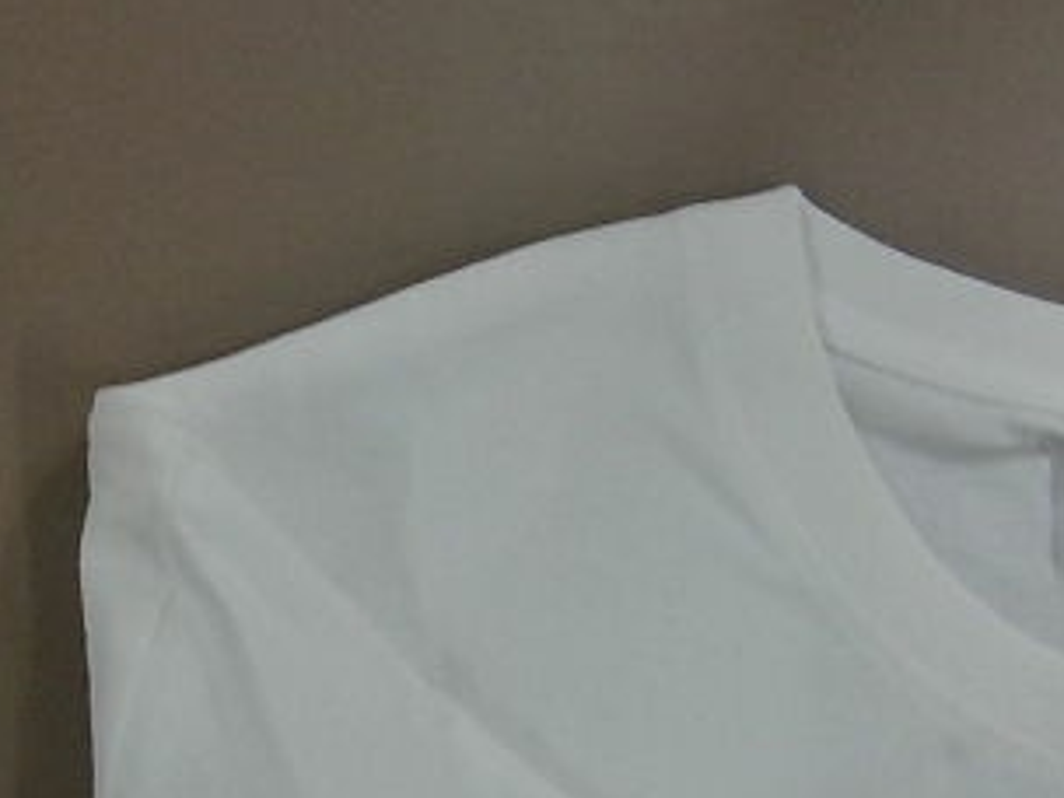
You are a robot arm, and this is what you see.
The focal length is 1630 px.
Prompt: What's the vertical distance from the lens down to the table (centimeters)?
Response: 27.6 centimeters

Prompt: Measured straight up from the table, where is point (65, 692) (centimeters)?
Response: 0.0 centimeters

